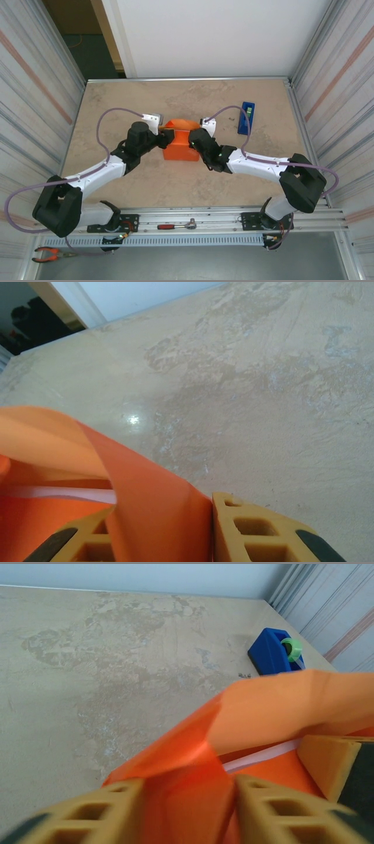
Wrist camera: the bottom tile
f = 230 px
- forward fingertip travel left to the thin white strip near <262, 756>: 0.04 m
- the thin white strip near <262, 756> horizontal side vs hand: right
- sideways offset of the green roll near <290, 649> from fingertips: 0.19 m to the right
